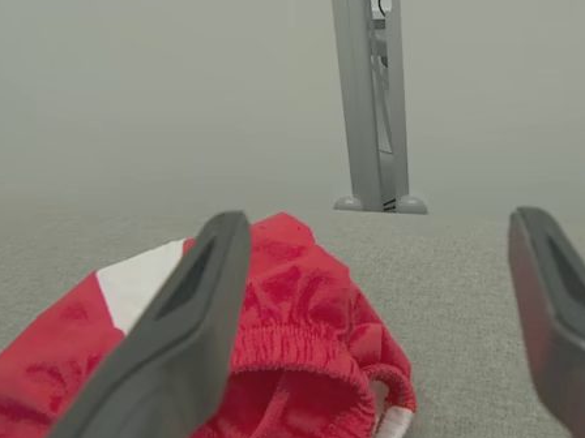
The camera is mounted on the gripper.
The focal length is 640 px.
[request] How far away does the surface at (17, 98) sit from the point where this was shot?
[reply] Approx. 922 mm.
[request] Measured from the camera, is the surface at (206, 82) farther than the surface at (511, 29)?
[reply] Yes.
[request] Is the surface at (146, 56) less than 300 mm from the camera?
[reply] No.
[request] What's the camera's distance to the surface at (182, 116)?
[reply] Approx. 837 mm.
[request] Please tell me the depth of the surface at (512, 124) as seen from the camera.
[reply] Approx. 691 mm.
